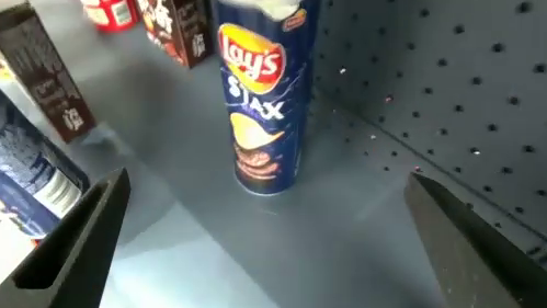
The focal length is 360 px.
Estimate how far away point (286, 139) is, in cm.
28.6
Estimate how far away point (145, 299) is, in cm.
32.0
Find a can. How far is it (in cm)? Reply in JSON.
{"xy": [265, 34], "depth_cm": 20.3}
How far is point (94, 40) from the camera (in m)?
0.52
